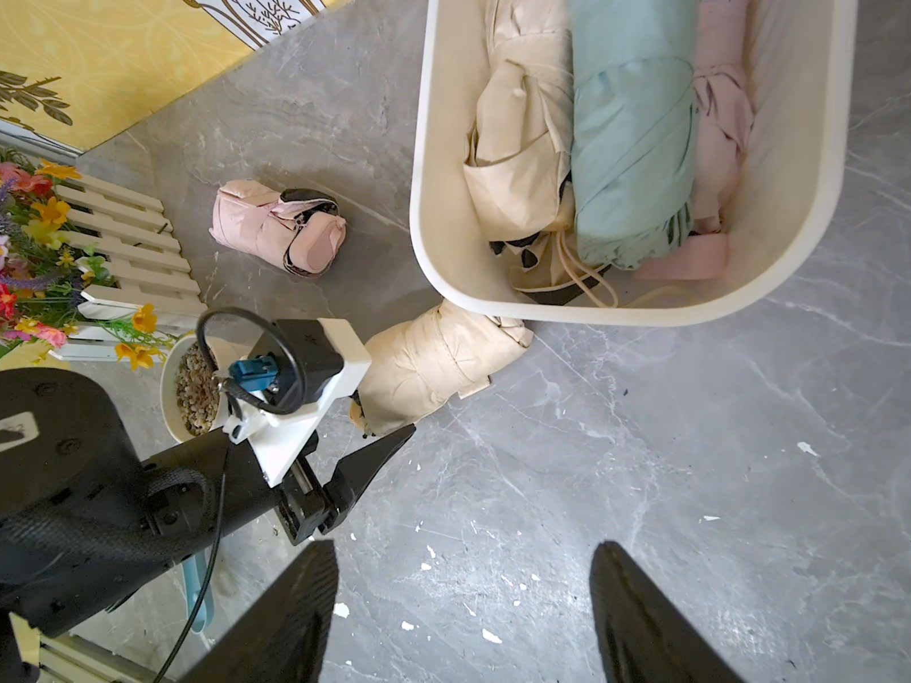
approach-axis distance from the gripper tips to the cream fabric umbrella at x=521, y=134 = 16.4 cm
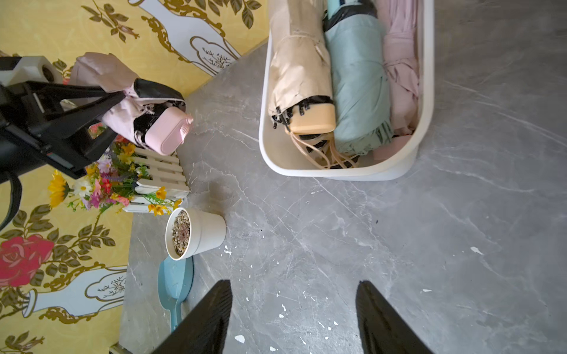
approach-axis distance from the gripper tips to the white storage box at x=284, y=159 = 16.0 cm
